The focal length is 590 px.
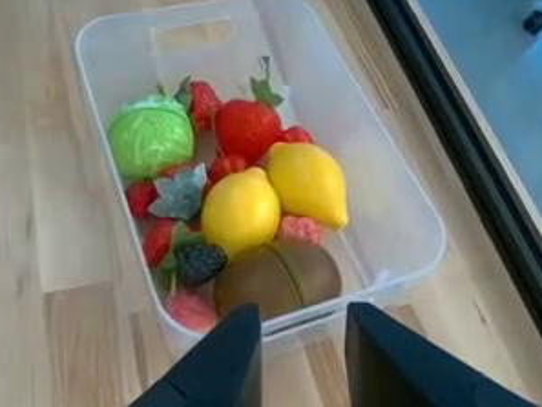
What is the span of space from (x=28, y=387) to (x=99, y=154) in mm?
149

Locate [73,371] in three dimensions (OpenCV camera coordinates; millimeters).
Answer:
(-101, 86, 295)

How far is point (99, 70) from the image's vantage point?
0.371 m

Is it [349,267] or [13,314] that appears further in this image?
[349,267]

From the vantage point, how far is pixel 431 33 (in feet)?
1.488

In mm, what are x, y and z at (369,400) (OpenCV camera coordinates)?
(15, 30, 88)

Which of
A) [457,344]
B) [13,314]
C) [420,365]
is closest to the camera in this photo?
[420,365]

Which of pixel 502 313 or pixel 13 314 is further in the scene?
pixel 502 313

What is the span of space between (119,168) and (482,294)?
227 mm

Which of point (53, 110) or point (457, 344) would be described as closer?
point (457, 344)

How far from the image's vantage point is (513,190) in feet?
1.258

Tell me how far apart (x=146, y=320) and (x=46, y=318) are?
53 millimetres

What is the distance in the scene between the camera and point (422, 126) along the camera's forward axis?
1.388 feet

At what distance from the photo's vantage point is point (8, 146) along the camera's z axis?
1.192 feet

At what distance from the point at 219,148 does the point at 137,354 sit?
133mm

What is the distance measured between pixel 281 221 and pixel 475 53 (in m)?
1.634

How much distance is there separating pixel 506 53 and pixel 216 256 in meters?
1.734

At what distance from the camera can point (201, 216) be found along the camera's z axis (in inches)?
12.81

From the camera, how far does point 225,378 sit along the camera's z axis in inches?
2.89

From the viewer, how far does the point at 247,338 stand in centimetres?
8.8

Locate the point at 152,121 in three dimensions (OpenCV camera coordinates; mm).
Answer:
(-68, -47, 339)

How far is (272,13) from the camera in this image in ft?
1.291

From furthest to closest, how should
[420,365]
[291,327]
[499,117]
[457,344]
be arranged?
[499,117] > [457,344] > [291,327] > [420,365]
